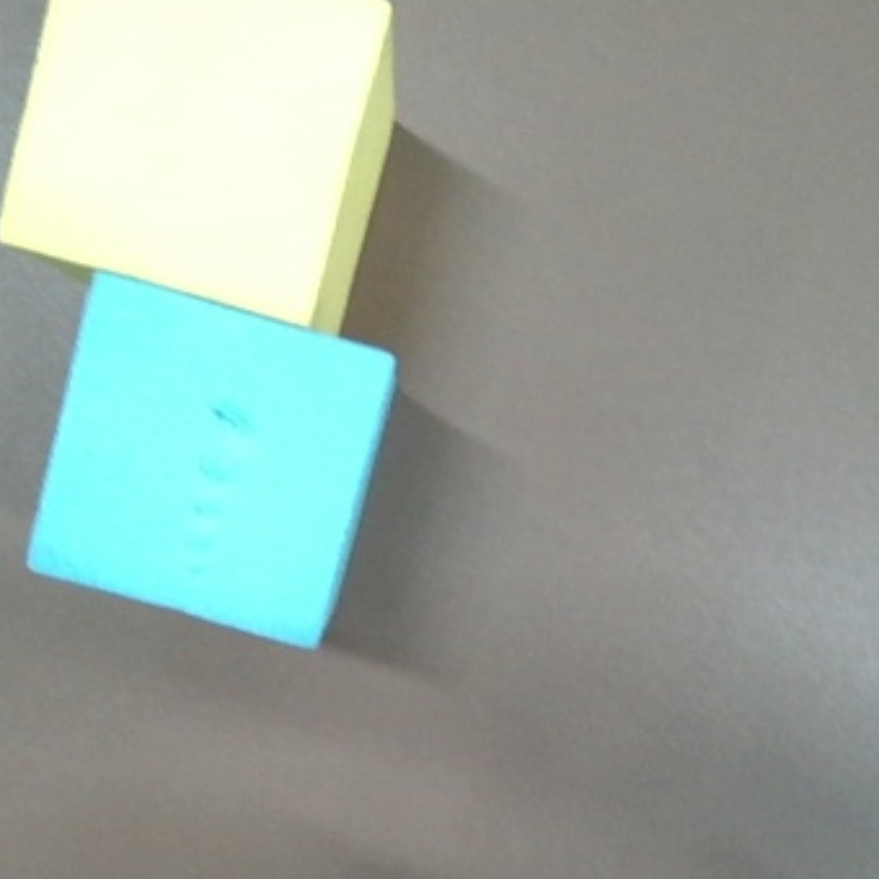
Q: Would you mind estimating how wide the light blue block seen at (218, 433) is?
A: Approximately 59mm.
